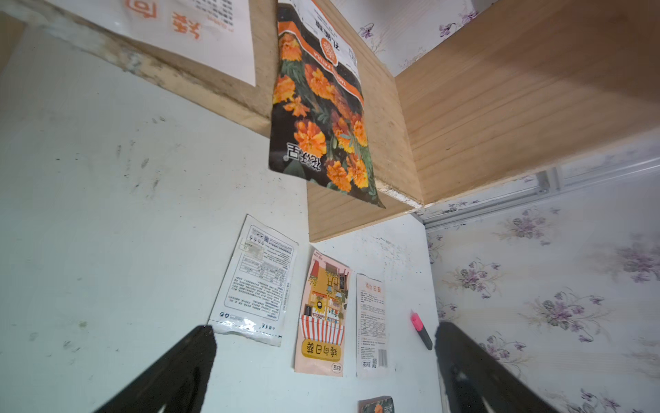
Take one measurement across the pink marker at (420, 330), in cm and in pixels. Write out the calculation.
Physical size ≈ 11.0 cm
Edges: (412, 313), (430, 349)
Size in pixels = √((430 - 412)² + (349 - 313)²) = 40 px
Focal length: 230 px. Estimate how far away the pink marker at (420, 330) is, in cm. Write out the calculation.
Distance = focal length × physical size / size in pixels = 230 × 11.0 / 40 = 63.2 cm
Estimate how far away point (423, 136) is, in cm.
30.7
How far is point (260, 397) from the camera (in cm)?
28.9
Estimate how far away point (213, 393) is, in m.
0.26
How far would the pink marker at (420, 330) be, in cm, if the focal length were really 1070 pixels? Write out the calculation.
Distance = focal length × physical size / size in pixels = 1070 × 11.0 / 40 = 294.2 cm
